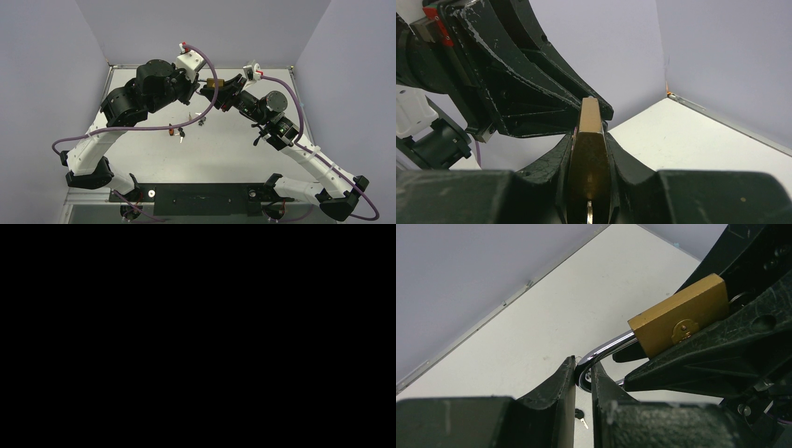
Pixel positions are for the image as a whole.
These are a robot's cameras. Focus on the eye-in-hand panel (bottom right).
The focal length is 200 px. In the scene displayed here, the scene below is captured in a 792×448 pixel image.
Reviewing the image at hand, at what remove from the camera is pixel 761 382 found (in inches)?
4.61

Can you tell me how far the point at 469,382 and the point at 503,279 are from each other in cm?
35.8

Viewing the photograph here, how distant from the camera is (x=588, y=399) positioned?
0.58m

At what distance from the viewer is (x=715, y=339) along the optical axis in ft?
0.34

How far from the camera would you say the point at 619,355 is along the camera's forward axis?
14.8cm

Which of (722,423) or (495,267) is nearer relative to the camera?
(722,423)

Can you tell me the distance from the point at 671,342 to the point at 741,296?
4.8 centimetres

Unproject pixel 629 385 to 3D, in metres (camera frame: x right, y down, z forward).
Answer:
(0.023, 0.030, 0.127)

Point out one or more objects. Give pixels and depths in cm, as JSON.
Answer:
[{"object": "lock", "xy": [676, 315], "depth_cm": 10.7}]

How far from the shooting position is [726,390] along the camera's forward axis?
0.429 feet

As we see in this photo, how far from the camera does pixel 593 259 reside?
2.530 ft

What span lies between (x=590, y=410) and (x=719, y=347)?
0.51 m

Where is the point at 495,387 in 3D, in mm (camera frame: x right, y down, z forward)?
(-303, 153, 628)

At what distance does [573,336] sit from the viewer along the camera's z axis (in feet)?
2.17

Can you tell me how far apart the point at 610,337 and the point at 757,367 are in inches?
21.02

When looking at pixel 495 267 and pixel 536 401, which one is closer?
pixel 536 401

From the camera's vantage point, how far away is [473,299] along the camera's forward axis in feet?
2.19

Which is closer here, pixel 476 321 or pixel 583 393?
pixel 583 393
